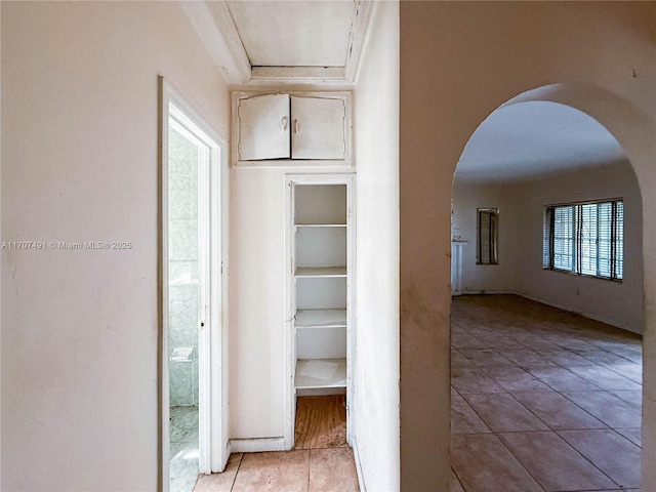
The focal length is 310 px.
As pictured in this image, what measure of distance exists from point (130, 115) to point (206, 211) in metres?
1.07

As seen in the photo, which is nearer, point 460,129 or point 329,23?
point 460,129

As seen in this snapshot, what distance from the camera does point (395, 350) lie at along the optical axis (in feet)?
3.78

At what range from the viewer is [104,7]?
0.94m

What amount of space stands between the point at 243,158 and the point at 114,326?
158 cm

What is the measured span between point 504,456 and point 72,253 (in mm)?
2809

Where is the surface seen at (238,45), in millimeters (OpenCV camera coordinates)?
(-545, -1218, 1881)

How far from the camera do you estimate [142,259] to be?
3.80 feet

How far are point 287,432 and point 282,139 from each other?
2202 mm

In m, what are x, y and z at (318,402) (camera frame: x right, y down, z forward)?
(-0.09, 1.49, 2.95)

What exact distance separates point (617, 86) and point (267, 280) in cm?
216

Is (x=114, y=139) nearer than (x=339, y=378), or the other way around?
(x=114, y=139)

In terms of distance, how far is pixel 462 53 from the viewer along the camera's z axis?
3.61 feet

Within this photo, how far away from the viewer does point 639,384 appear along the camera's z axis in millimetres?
3215

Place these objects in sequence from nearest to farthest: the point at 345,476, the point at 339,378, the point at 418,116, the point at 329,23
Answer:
the point at 418,116 < the point at 329,23 < the point at 345,476 < the point at 339,378

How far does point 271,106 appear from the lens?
2260 millimetres

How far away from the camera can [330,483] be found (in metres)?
2.07

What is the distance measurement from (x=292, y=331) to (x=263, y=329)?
220mm

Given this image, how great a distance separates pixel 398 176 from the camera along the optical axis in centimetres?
109

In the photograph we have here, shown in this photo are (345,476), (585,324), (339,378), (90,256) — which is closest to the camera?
(90,256)

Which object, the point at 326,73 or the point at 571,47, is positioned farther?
the point at 326,73

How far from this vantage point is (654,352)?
1.25m

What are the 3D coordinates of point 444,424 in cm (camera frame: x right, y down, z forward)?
(41, 63, 110)
